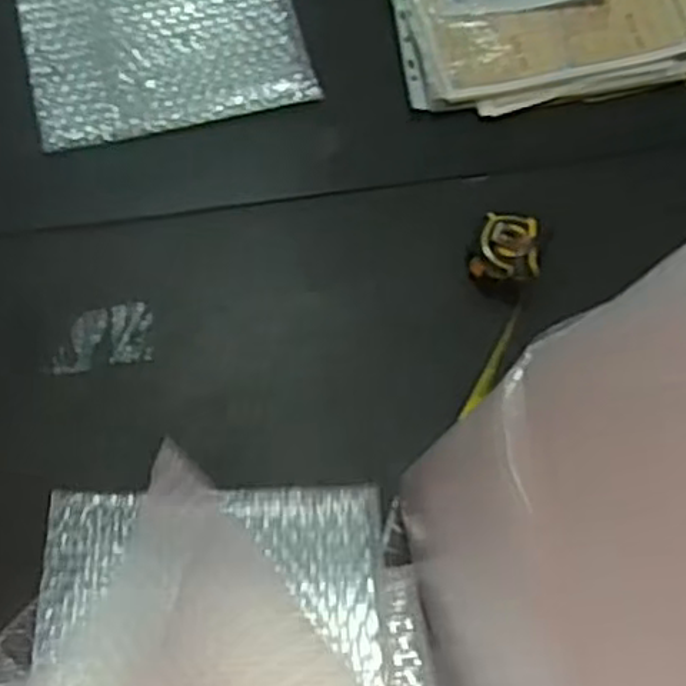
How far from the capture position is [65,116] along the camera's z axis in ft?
2.360

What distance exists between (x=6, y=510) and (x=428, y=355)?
34.1 centimetres

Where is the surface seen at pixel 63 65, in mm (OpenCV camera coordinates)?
(-235, -231, 737)

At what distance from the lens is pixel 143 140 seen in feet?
2.400

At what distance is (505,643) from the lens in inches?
18.48

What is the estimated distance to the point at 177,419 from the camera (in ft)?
2.112

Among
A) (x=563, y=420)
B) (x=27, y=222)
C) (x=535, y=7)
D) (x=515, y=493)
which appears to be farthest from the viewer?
(x=535, y=7)

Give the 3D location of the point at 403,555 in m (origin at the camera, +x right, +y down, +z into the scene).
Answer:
(0.042, 0.153, 0.627)

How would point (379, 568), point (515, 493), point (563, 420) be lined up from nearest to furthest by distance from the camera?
point (563, 420) < point (515, 493) < point (379, 568)

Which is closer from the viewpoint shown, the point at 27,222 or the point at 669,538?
the point at 669,538

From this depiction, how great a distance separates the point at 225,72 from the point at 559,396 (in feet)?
1.590

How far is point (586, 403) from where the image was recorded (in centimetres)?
36.4

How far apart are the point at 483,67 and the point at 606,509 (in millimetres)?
498

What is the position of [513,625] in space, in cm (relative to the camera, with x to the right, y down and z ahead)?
(8.6, 14.4, 44.9)

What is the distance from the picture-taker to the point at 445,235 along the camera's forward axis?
0.714 meters

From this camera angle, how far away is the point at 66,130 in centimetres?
71.4

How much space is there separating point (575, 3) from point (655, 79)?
0.307 ft

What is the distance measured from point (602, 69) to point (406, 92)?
161mm

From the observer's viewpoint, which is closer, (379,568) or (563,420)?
(563,420)

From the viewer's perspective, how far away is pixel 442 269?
2.318ft

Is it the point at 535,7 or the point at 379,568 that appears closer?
the point at 379,568

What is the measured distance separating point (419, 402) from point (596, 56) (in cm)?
32.7

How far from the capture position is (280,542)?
1.897 ft
